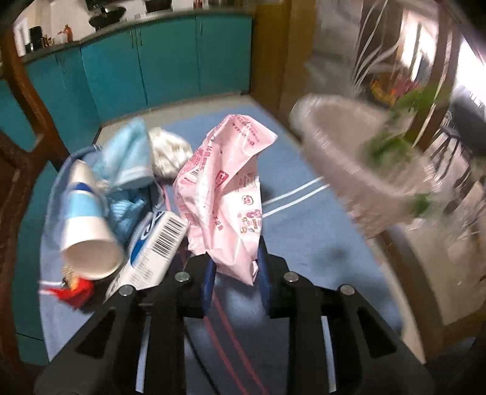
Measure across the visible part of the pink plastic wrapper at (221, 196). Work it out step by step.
True size: about 6.5 cm
Edges: (174, 189), (261, 202)
Apparent size = sqrt((261 - 174)^2 + (202 - 189)^2) = 88 px
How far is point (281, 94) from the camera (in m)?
1.06
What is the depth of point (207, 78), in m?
1.23
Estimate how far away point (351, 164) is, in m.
0.18
